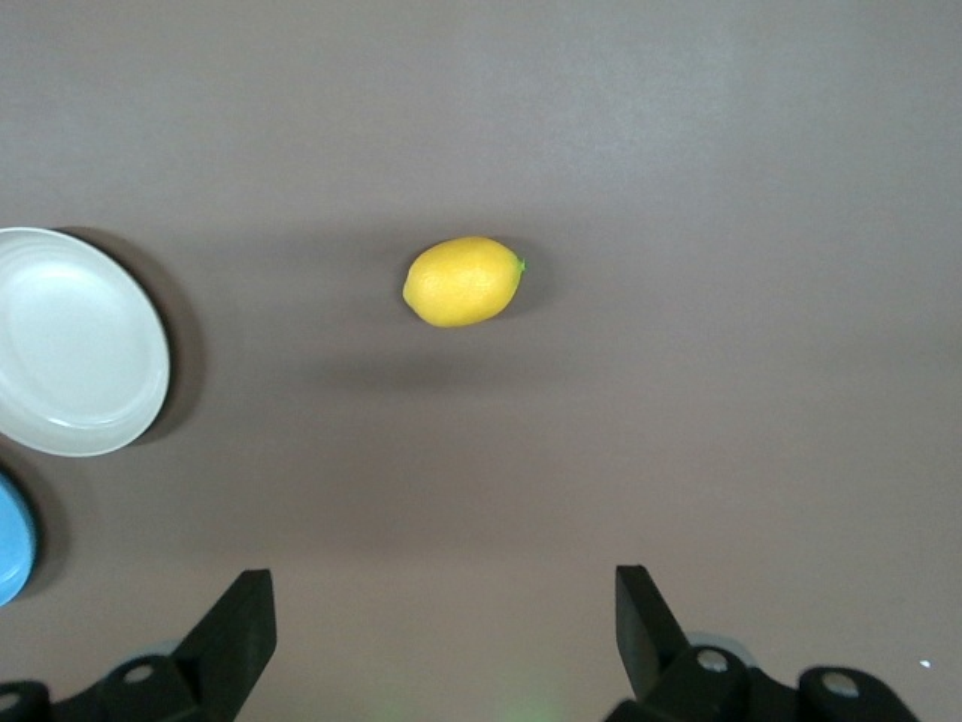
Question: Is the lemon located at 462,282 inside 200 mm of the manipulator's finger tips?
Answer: no

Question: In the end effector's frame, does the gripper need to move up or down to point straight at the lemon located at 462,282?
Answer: up

